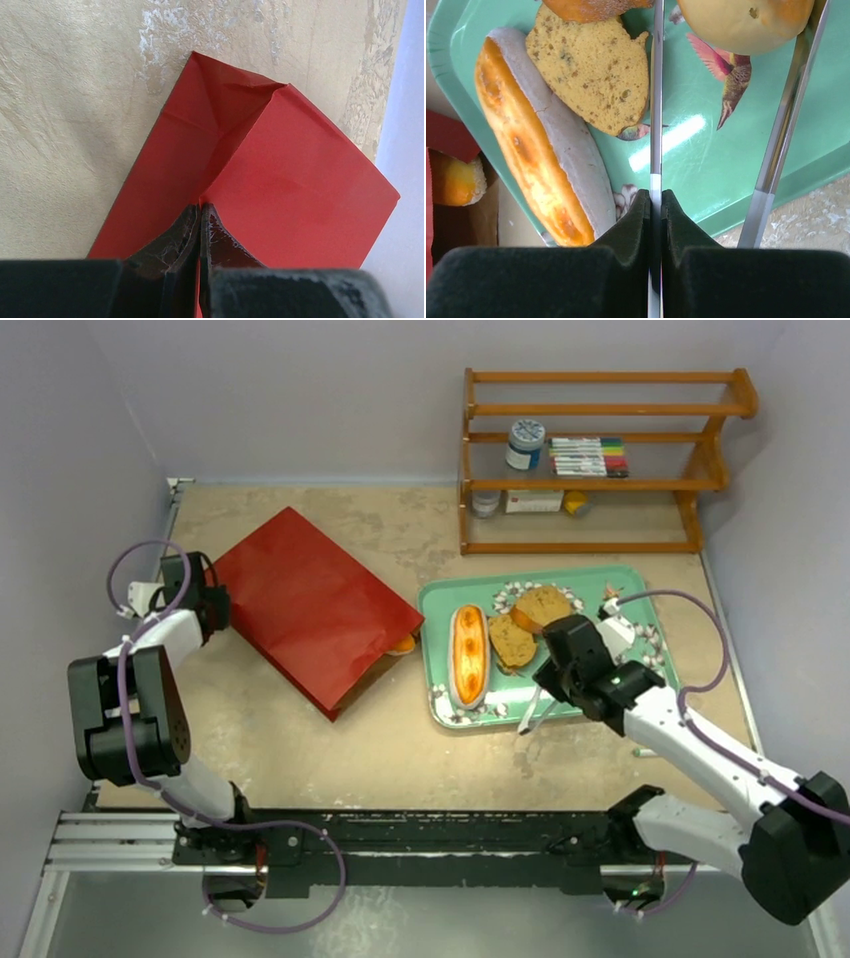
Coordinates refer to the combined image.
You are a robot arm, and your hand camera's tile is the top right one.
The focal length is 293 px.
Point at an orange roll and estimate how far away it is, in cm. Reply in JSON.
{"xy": [453, 180], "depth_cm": 28.2}
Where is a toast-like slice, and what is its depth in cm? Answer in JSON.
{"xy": [593, 70], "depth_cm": 20.5}
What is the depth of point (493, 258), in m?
0.034
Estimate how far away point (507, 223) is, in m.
0.343
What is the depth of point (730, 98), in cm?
19.8
